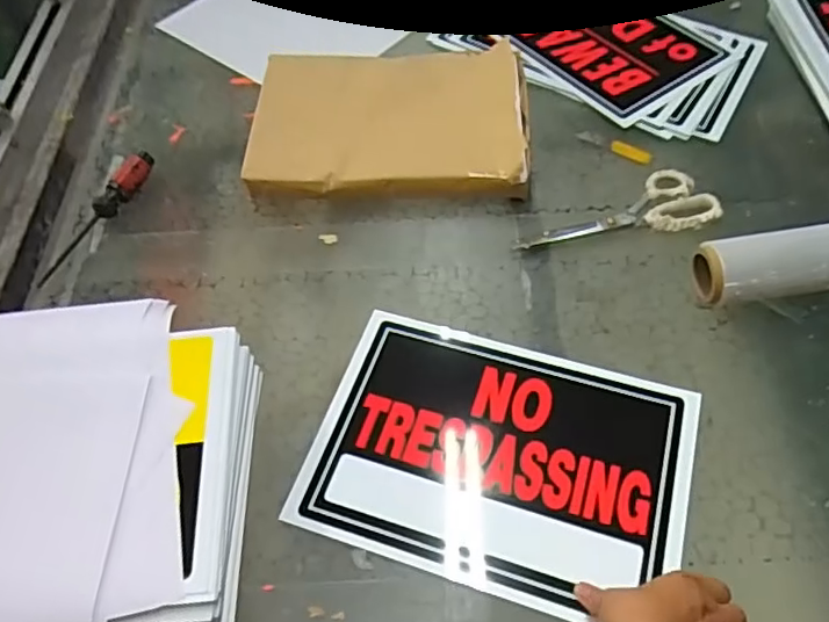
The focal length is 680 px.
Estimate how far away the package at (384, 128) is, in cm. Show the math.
Opposite edges: (250, 123), (529, 128)
Physical size across the line of sight ≈ 37.3 cm
Size in the image = √((529 - 250)² + (128 - 123)²) = 279 px
Depth = focal length × physical size / size in the image = 680 × 37.3 / 279 = 90.9 cm
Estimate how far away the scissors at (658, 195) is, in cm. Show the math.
Opposite edges: (518, 243), (718, 218)
Physical size across the line of sight ≈ 24.3 cm
Size in the image = √((718 - 518)² + (243 - 218)²) = 202 px
Depth = focal length × physical size / size in the image = 680 × 24.3 / 202 = 81.8 cm
